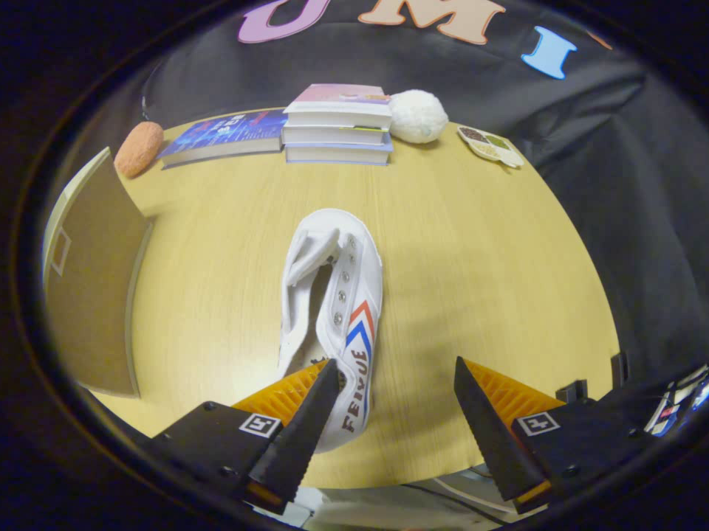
Q1. Distance of the spot at pixel [410, 98] from the lens, in cm?
A1. 32.0

Q2. Distance of the spot at pixel [290, 331] from the lens, in cm?
A2. 16.3

Q3. Distance of the spot at pixel [416, 119] from the lens, in cm?
A3. 33.6

Q4. Distance of the spot at pixel [422, 379] from the lens, in cm?
A4. 18.6

